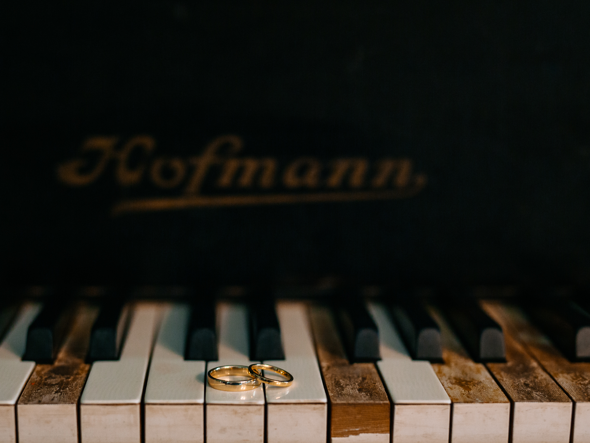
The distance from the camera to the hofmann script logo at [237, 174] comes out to 43.5 cm.
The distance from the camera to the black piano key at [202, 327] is 39.4 cm.
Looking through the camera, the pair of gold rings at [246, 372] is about 37.6 cm away.
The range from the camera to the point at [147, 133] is 43.1 cm.
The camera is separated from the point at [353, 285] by 44.9 cm.
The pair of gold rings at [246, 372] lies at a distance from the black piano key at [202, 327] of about 3.1 cm.
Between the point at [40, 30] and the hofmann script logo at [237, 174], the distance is 11.8 cm.
